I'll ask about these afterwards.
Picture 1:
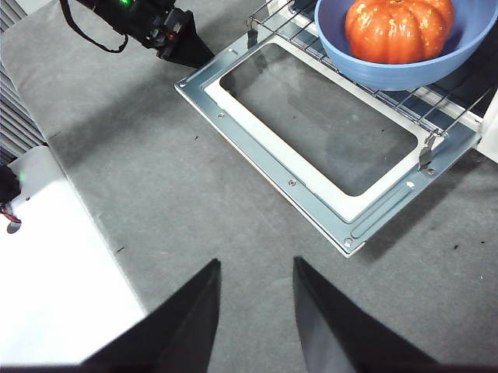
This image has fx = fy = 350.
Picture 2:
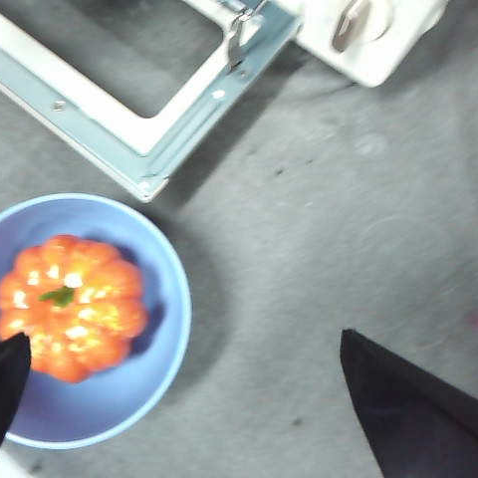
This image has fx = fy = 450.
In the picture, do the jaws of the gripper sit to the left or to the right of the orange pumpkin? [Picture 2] right
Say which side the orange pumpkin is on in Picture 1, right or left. right
